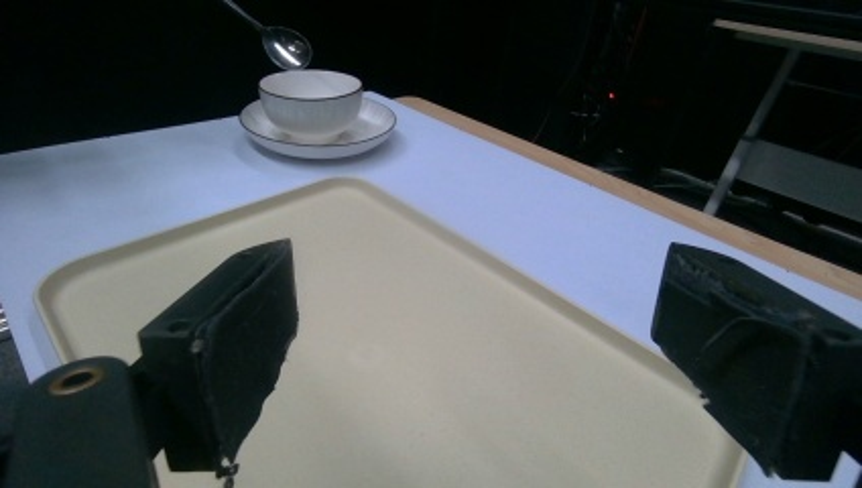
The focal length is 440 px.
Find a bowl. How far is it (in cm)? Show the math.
Location: (318, 114)
Edges: (263, 105), (360, 105)
Apparent size = 360 - 263 = 97 px
Actual size: about 10.2 cm
Distance = focal length * actual size / apparent size = 440 * 10.2 / 97 = 46.3 cm
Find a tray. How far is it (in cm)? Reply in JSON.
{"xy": [458, 383], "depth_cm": 26.3}
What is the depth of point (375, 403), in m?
0.247
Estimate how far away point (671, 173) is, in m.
1.856
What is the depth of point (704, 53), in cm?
163.5
